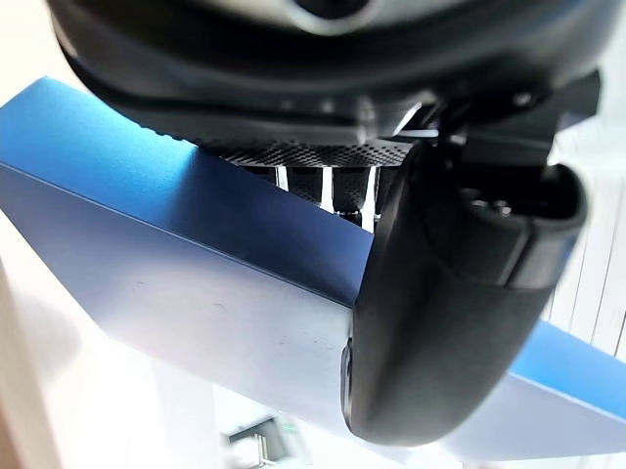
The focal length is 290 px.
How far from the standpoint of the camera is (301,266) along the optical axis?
8.1cm

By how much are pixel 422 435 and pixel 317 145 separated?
0.073 meters

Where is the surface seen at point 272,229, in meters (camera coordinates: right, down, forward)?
(-0.015, -0.005, 0.081)

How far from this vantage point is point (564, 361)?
0.112m

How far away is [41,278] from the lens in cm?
16.5

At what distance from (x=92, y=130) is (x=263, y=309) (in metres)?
0.070

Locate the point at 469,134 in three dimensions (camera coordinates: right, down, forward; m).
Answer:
(0.023, -0.019, 0.048)

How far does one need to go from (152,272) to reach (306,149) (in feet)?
0.205

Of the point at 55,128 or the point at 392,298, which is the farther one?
the point at 55,128

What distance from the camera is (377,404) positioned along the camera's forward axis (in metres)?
0.069

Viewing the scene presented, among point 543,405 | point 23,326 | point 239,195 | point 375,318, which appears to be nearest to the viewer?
point 375,318

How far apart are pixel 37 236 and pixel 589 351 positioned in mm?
203

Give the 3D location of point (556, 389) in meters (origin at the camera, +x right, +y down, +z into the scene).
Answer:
(0.087, 0.054, 0.110)

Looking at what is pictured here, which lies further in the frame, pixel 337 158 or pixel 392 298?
pixel 337 158

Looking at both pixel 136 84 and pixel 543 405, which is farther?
pixel 543 405

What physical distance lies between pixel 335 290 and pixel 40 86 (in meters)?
0.102

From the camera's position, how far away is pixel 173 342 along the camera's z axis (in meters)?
0.145

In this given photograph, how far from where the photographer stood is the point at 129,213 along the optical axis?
74 mm

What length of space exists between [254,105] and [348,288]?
0.170 feet

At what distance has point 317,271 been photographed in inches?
3.21

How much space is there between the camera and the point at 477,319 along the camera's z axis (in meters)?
0.050

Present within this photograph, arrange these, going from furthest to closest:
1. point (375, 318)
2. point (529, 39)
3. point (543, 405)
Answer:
1. point (543, 405)
2. point (375, 318)
3. point (529, 39)

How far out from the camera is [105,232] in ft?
0.272
